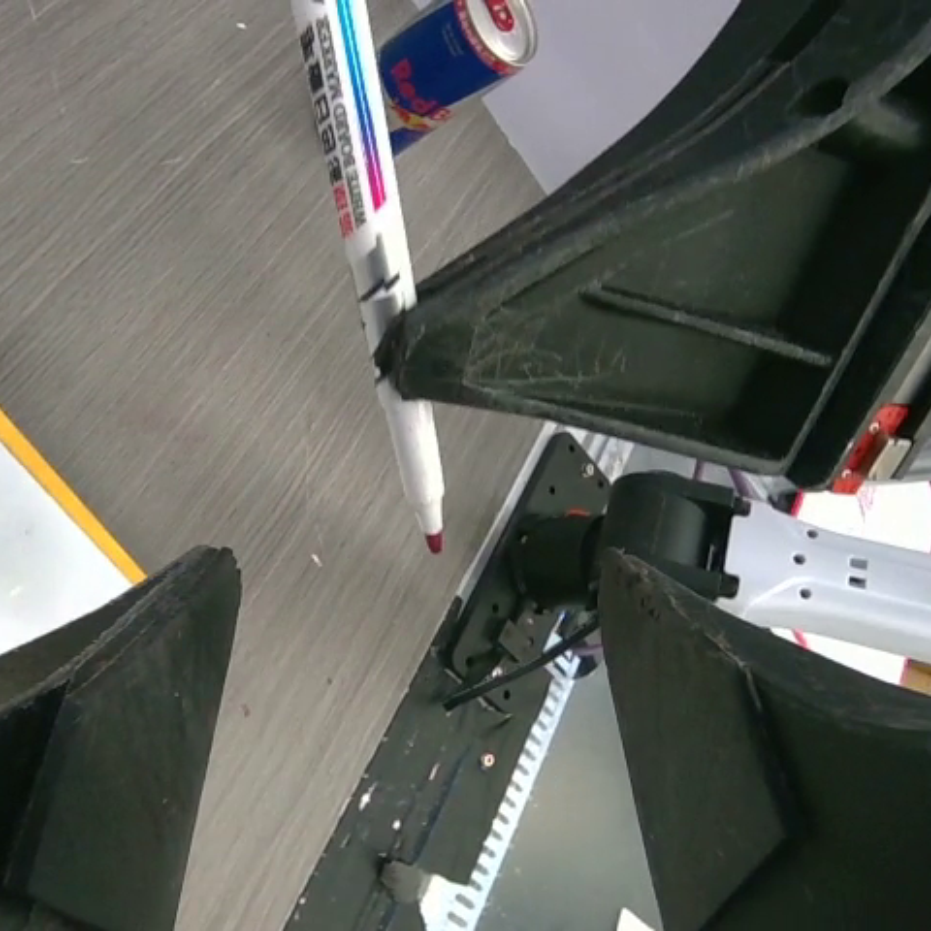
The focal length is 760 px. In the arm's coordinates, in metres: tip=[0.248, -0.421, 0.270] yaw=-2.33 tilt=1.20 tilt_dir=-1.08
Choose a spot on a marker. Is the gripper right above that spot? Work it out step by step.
Marker: at (334, 28)
Going straight down, the gripper lands at: (65, 600)
Gap right in the picture ~ -0.047 m, ignoring height (the point only appears right of the landing spot because of the viewpoint)
Gap up in the picture ~ 0.068 m
Picture right, in the arm's axes = (cos(yaw), sin(yaw)) = (cos(-2.33), sin(-2.33)) = (-0.688, -0.725)
Picture up, in the arm's axes = (-sin(yaw), cos(yaw)) = (0.725, -0.688)
Move = gap right * picture right + gap up * picture up = -0.047 * (-0.688, -0.725) + 0.068 * (0.725, -0.688) = (0.082, -0.013) m
Target = tip + move = (0.248, -0.421) + (0.082, -0.013) = (0.330, -0.434) m
Distance to move = sqrt(0.082**2 + (-0.013)**2) = 0.083 m
Lined up (within 0.02 m)? 0.083 >= 0.02, so no
